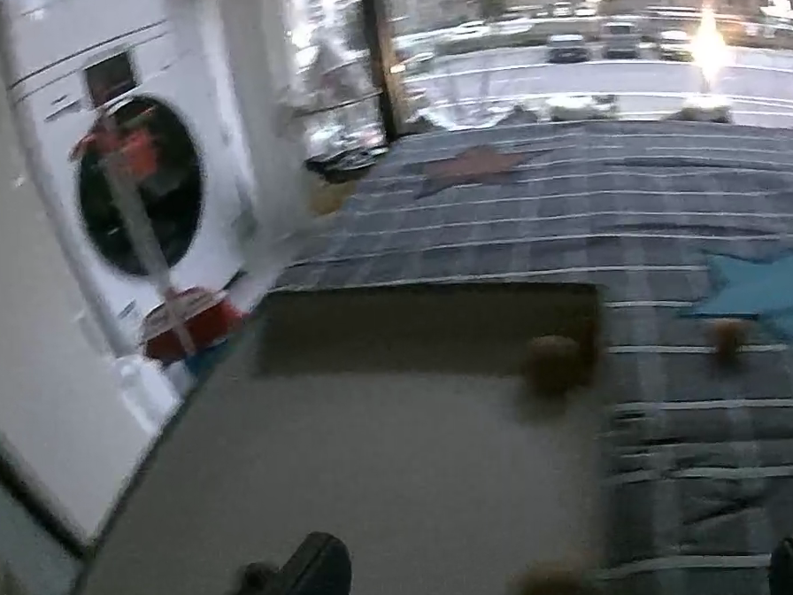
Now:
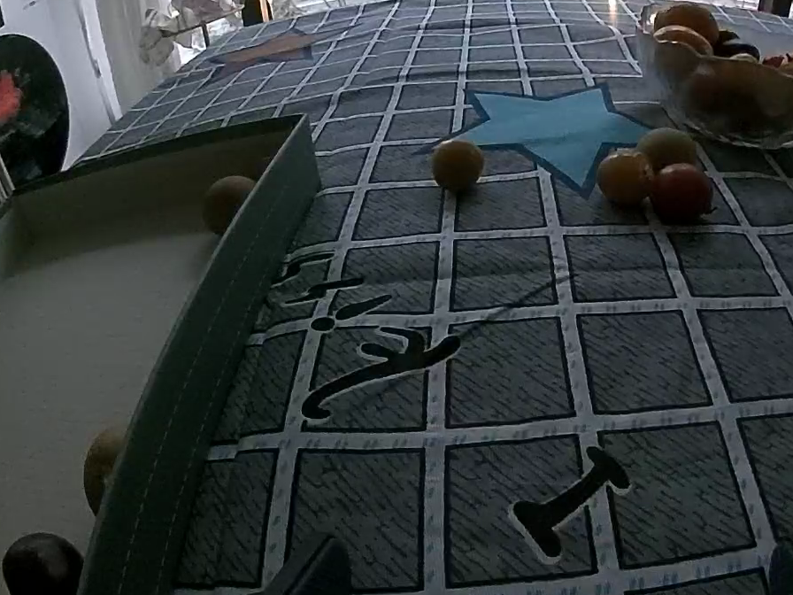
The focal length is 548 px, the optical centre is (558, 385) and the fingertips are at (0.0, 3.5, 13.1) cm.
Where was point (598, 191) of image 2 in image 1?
out of view
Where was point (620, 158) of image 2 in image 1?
out of view
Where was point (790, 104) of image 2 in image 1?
out of view
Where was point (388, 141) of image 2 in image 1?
[648, 301]
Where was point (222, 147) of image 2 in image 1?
[512, 298]
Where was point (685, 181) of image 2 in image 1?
out of view
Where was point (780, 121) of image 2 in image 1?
out of view
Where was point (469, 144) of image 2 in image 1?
[732, 319]
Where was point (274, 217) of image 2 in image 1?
[603, 382]
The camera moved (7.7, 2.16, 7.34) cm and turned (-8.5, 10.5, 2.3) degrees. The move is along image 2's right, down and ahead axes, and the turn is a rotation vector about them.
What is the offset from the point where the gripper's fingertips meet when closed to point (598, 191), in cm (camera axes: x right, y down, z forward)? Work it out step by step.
Same point in image 1: out of view, so can't triangulate
Depth ≈ 21.5 cm
Right of the camera ≈ 1.7 cm
Down from the camera ≈ -7.9 cm
From the fingertips = (right, down, depth) − fingertips = (1.7, -7.9, 21.5) − (0.0, 3.5, 13.1) = (1.7, -11.4, 8.4) cm
Between the fingers? no
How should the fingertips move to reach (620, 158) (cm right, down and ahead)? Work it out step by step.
Same point in image 1: out of view, so can't triangulate
Depth ≈ 20.0 cm
Right of the camera ≈ 2.4 cm
Down from the camera ≈ -8.8 cm
From the fingertips = (right, down, depth) − fingertips = (2.4, -8.8, 20.0) − (0.0, 3.5, 13.1) = (2.4, -12.3, 6.9) cm
Between the fingers? no
